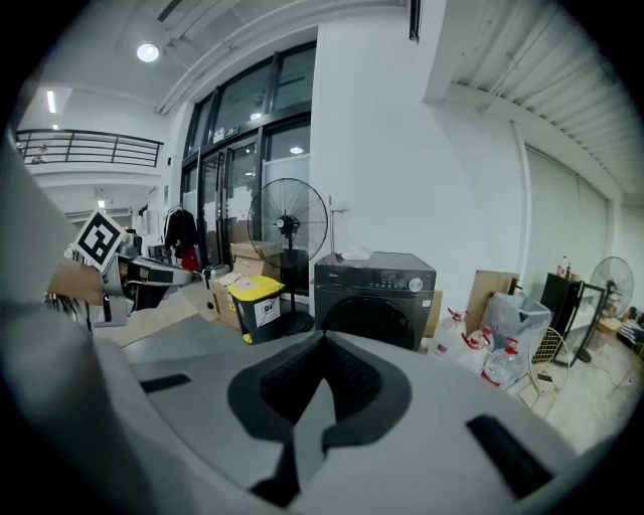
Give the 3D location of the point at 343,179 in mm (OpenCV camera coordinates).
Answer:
(176, -754, 1381)

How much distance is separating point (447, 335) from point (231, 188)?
3341 millimetres

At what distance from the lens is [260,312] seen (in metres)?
1.118

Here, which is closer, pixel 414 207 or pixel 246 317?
pixel 246 317

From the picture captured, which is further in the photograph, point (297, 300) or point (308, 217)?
point (297, 300)

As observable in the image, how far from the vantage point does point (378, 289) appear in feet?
2.267

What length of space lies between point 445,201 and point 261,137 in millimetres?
2497

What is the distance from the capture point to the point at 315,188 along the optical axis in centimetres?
147.3

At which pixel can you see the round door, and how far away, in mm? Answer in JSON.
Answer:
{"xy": [369, 320], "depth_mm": 724}

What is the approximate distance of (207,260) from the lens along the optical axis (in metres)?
2.678

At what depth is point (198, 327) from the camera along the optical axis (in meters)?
1.289

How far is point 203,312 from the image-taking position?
1.568m

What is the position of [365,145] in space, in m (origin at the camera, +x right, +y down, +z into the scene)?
(0.389, -1.082, 1.254)

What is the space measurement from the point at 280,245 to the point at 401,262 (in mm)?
1447

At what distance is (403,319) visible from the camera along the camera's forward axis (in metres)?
0.656

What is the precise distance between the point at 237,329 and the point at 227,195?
213.1cm

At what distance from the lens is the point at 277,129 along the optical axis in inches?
71.90

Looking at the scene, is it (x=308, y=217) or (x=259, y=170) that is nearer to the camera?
(x=308, y=217)
